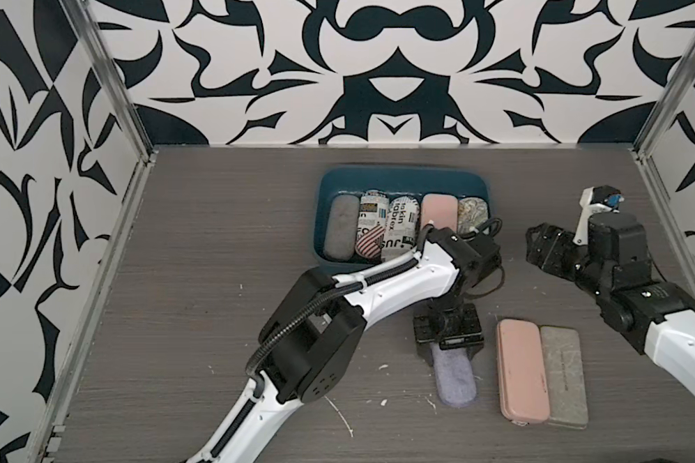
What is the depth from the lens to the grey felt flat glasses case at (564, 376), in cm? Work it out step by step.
Real size ≈ 16.4 cm
Edges: (559, 325), (570, 428)
Size in the image = √((570 − 559)² + (428 − 325)²) = 104 px
Focal length ≈ 530 px
Depth = focal length × real size ÷ size in the image = 530 × 16.4 ÷ 104 = 83.6 cm
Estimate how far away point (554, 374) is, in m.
0.868
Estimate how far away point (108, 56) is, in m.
1.065
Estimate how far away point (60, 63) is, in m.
0.965
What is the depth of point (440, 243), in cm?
70.8
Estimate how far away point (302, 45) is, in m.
1.074
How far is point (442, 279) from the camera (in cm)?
67.4
